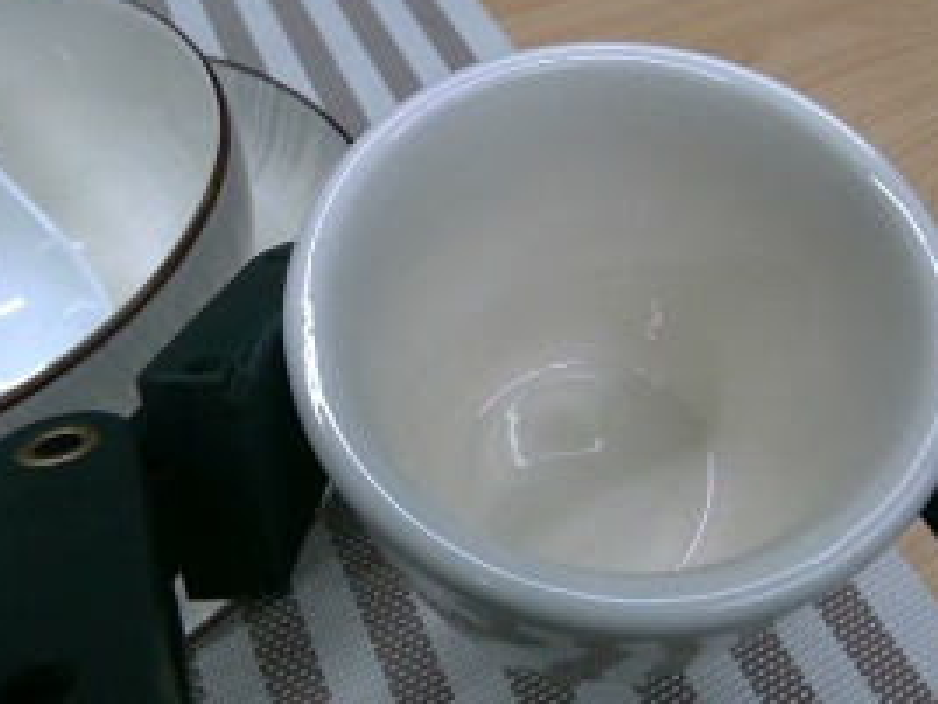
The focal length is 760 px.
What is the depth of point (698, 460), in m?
0.117
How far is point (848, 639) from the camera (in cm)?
16.7
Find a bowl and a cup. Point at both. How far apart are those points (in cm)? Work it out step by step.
Bowl: pixel (82, 82), depth ~ 17.0 cm
Cup: pixel (628, 330), depth ~ 12.2 cm
Gap across the image ~ 13.0 cm
Depth gap = 17.0 - 12.2 = 4.8 cm
Straight-line distance = sqrt(gap across the image**2 + depth gap**2) = sqrt(13.0**2 + 4.8**2) = 13.9 cm
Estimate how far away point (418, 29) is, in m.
0.278
